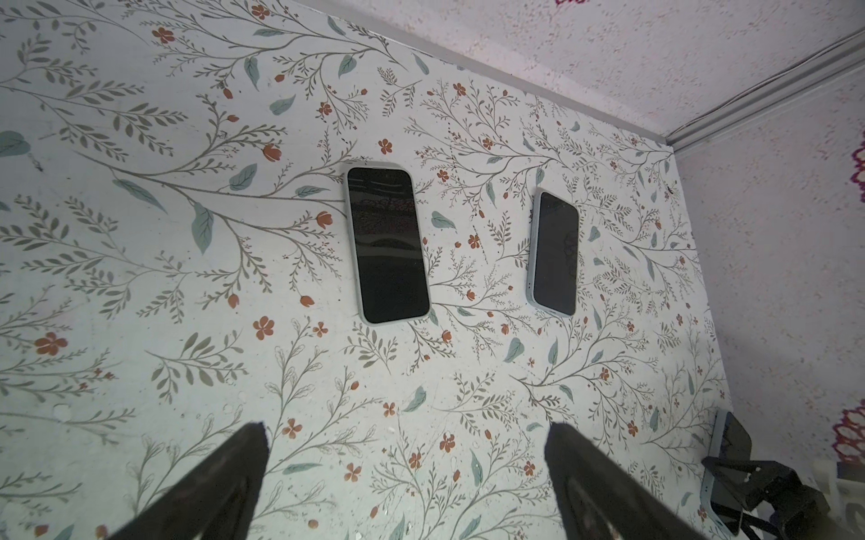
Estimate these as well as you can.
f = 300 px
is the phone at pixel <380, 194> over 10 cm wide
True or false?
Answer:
False
